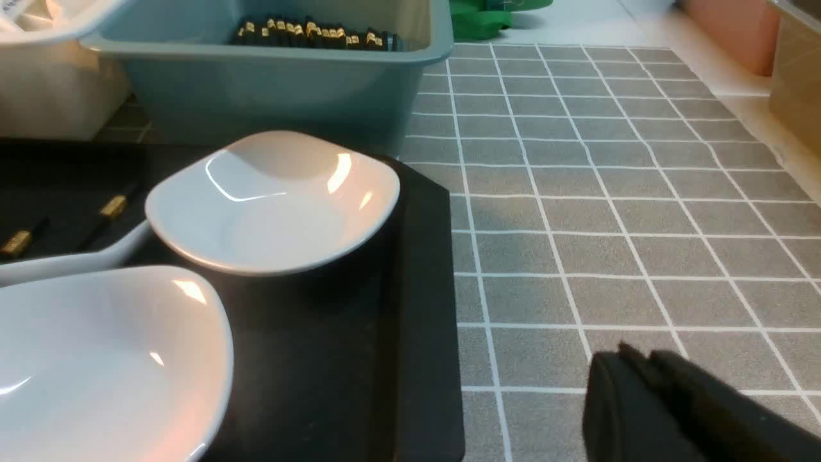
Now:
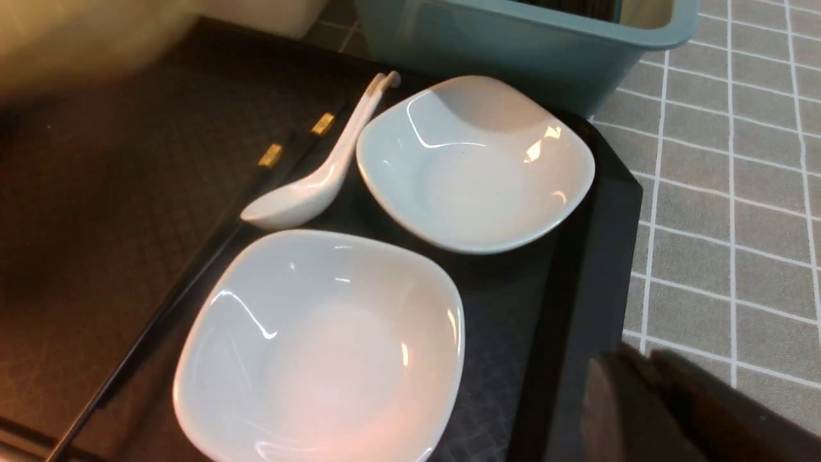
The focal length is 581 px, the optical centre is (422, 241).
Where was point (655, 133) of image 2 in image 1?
[457, 162]
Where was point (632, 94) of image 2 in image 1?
[430, 138]
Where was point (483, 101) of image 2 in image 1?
[284, 152]
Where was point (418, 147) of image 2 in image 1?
[224, 201]
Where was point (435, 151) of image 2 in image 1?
[243, 203]
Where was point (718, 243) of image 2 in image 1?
[536, 233]
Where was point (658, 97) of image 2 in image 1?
[453, 137]
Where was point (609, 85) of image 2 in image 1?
[399, 117]
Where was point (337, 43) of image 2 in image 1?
[132, 139]
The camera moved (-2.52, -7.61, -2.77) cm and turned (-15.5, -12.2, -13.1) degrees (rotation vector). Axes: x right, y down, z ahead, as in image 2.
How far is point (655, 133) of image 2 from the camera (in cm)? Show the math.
In image 1: (457, 162)
Lens distortion: small
With the camera's turn undone = (457, 162) rotated by (15.5, 12.2, 13.1) degrees = (631, 12)
Shift in y = 12 - 133 = -121 px
Pixels from centre = 12 - 241 = -229 px
Depth = (focal length * move down - pixels from centre * move ahead) / shift = (581 * (-7.61) - (-229) * (-2.77)) / (-121) = (-4421.41 - 634.33) / (-121) = -5055.74 / (-121) = 41.8 cm
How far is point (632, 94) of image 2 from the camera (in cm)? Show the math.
In image 1: (430, 138)
Lens distortion: small
With the camera's turn undone = (430, 138) rotated by (15.5, 12.2, 13.1) degrees = (608, -22)
Shift in y = -22 - 94 = -116 px
Pixels from centre = -22 - 241 = -263 px
Depth = (focal length * move down - pixels from centre * move ahead) / shift = (581 * (-7.61) - (-263) * (-2.77)) / (-116) = (-4421.41 - 728.51) / (-116) = -5149.92 / (-116) = 44.4 cm
